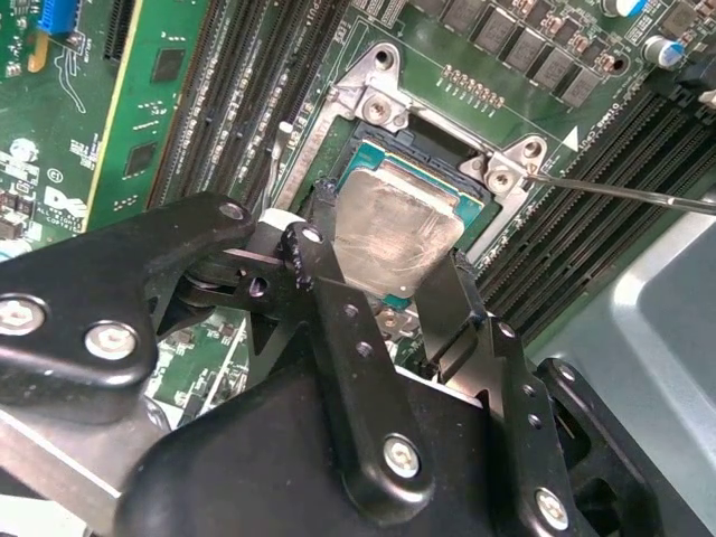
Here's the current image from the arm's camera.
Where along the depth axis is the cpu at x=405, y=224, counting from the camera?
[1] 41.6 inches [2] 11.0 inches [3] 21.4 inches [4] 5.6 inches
[4]
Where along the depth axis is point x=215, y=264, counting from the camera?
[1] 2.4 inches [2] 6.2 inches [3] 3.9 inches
[3]
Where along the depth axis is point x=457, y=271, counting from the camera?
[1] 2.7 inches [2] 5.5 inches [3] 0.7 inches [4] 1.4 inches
[2]
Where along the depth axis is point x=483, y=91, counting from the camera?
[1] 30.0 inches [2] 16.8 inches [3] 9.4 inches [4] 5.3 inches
[4]
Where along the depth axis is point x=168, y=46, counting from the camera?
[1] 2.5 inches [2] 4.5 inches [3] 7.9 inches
[2]
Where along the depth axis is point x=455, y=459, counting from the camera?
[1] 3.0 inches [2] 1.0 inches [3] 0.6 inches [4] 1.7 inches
[1]
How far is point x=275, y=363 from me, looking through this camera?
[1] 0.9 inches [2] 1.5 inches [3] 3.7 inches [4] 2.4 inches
[3]
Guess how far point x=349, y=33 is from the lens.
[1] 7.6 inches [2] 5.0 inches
[2]
